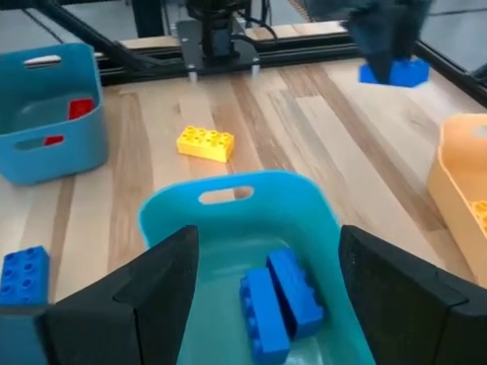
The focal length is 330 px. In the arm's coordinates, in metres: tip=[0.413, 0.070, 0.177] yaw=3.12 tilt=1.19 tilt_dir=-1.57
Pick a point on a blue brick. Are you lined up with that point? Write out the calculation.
Blue brick: pixel (302, 313)
Where the gripper would land if it went straight down: below the image
Gap right in the image ≈ 0.028 m
Gap up in the image ≈ 0.045 m
Image right, in the arm's axes = (cos(yaw), sin(yaw)) = (cos(3.12), sin(3.12)) = (-1.000, 0.022)
Image up, in the arm's axes = (-sin(yaw), cos(yaw)) = (-0.022, -1.000)
Move = gap right × image right + gap up × image up = 0.028 × (-1.000, 0.022) + 0.045 × (-0.022, -1.000) = (-0.029, -0.044) m
New position = tip + move = (0.413, 0.070) + (-0.029, -0.044) = (0.384, 0.026) m
Distance to move = √((-0.029)² + (-0.044)²) = 0.053 m
Lined up (within 0.02 m)? 0.053 ≥ 0.02, so no
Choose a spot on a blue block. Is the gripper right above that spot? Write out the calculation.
Blue block: pixel (265, 323)
Where the gripper would land if it went straight down: below the image
Gap right in the image ≈ 0.000 m
Gap up in the image ≈ 0.037 m
Image right, in the arm's axes = (cos(yaw), sin(yaw)) = (cos(3.12), sin(3.12)) = (-1.000, 0.022)
Image up, in the arm's axes = (-sin(yaw), cos(yaw)) = (-0.022, -1.000)
Move = gap right × image right + gap up × image up = 0.000 × (-1.000, 0.022) + 0.037 × (-0.022, -1.000) = (-0.001, -0.037) m
New position = tip + move = (0.413, 0.070) + (-0.001, -0.037) = (0.412, 0.033) m
Distance to move = √((-0.001)² + (-0.037)²) = 0.037 m
Lined up (within 0.02 m)? 0.037 ≥ 0.02, so no
